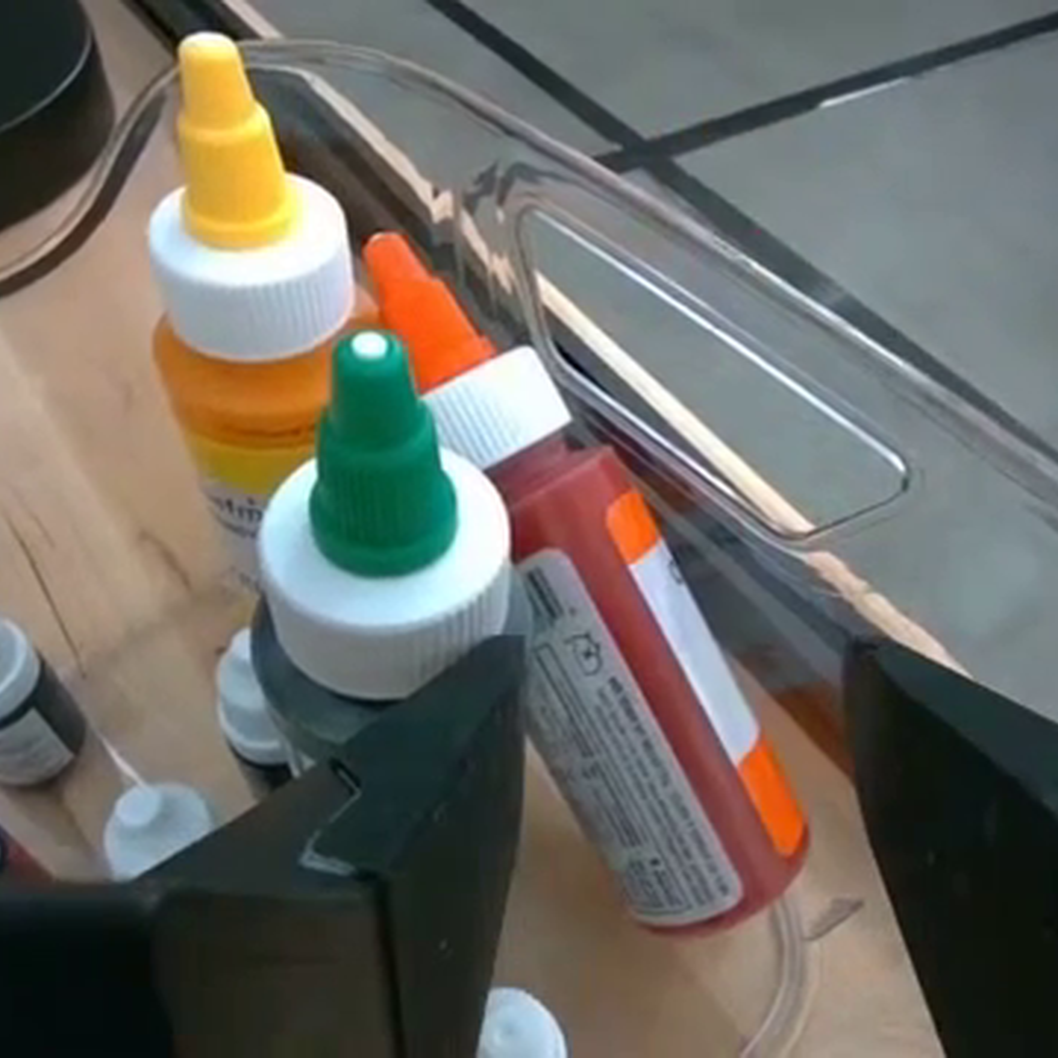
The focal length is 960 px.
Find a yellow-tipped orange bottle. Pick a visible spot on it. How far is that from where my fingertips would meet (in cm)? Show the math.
Where the fingertips would meet: at (708, 684), depth ≈ 10.9 cm
Yellow-tipped orange bottle: at (251, 248), depth ≈ 12.8 cm
Forward = object depth − fingertip depth = 12.8 − 10.9 = 1.9 cm
Right of the fingertips ≈ -6.0 cm
Down from the fingertips ≈ -5.5 cm
Straight-line distance = √(forward² + right² + down²) = √(1.9² + (-6.0)² + (-5.5)²) = 8.4 cm
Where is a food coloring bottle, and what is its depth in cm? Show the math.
Location: (668, 777)
Opposite edges: (453, 363), (743, 918)
Apparent size = √((743 − 453)² + (918 − 363)²) = 626 px
Actual size ≈ 8.9 cm
Distance from the camera = focal length × actual size / apparent size = 960 × 8.9 / 626 = 13.6 cm
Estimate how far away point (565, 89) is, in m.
2.033
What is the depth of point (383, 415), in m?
0.094
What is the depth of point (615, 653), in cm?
12.7
